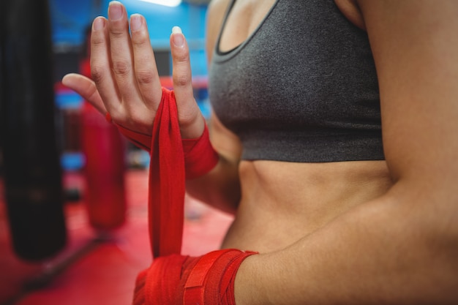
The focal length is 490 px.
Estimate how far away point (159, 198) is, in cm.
118.9
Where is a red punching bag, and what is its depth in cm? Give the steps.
Pixel: (103, 170)
Edges: (90, 104), (109, 229)
Apparent span = sqrt((109 - 90)**2 + (229 - 104)**2) = 126 px
True span ~ 95.0 cm
Distance = focal length * true span / apparent span = 490 * 95.0 / 126 = 369.4 cm
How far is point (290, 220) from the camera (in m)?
1.141
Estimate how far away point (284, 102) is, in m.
1.099
